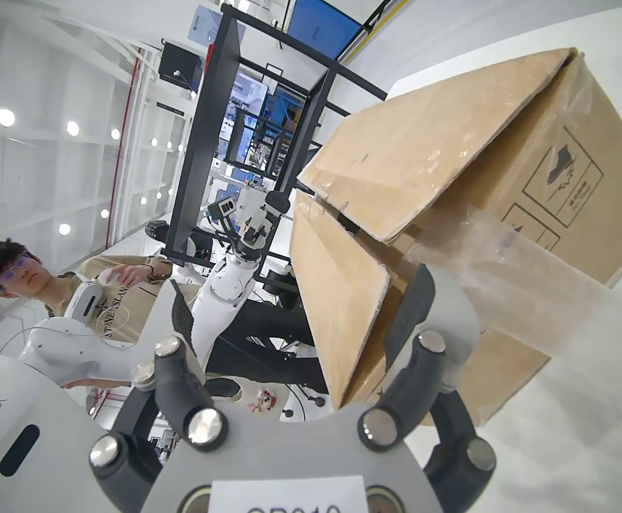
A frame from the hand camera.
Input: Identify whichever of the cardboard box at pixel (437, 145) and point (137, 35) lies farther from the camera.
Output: point (137, 35)
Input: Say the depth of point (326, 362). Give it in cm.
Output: 19.2
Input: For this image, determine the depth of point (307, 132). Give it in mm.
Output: 768
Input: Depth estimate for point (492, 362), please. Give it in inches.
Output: 6.7
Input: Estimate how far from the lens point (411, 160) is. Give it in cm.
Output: 13.9
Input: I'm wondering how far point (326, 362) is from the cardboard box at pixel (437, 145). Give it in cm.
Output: 17.0
